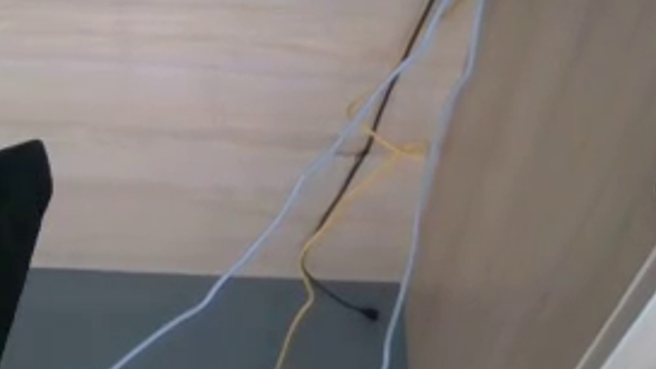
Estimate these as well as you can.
Tell me: pixel (283, 61) or pixel (264, 353), which is nearer the camera?
1. pixel (264, 353)
2. pixel (283, 61)
2. pixel (283, 61)
is pixel (476, 95) further away than 40 cm from cam
1. Yes
2. No
1. Yes
Camera-to-pixel (285, 317) range?
1. 78.7 cm
2. 49.2 cm
3. 126.0 cm
4. 201.6 cm
3. 126.0 cm
What is the distance between the camera and pixel (350, 54)?
1. 32.4 cm
2. 68.2 cm
3. 47.0 cm
4. 98.8 cm
4. 98.8 cm
Could you estimate how far pixel (604, 215) is from the camera?
1. 99.5 cm
2. 58.7 cm
3. 168.9 cm
4. 34.6 cm
2. 58.7 cm
Quick one: depth of pixel (92, 261)?
1. 88.8 cm
2. 128.7 cm
3. 61.3 cm
4. 186.4 cm
2. 128.7 cm
